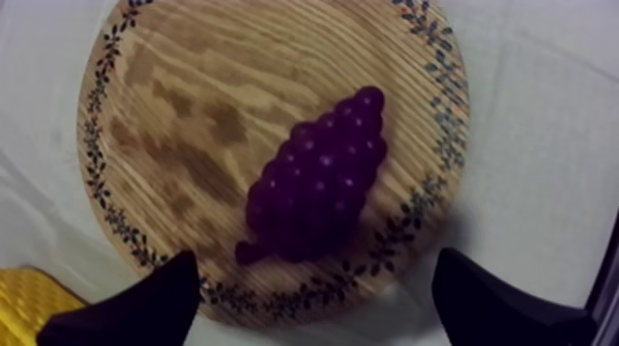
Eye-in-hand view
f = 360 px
How big is the depth gap between point (183, 48) and point (461, 133)? No need to be exact.
=> approx. 4 centimeters
How far away does the grapes at (318, 179) sit from the point where this was shot? No need to be exact.
=> approx. 23 centimeters
I want to know how far the board at (184, 102) is from the camera. No need to be exact.
=> approx. 27 centimeters
Which is closer: point (19, 242), point (402, 132)?
=> point (402, 132)
What distance is there between the grapes at (318, 179) and the board at (184, 102)? No need to be exact.
=> approx. 13 centimeters
How far is point (172, 223) from where the picture was taken? No need to be exact.
=> approx. 28 centimeters
How far into the scene is point (168, 193), counting from the camera? No need to be exact.
=> approx. 28 centimeters
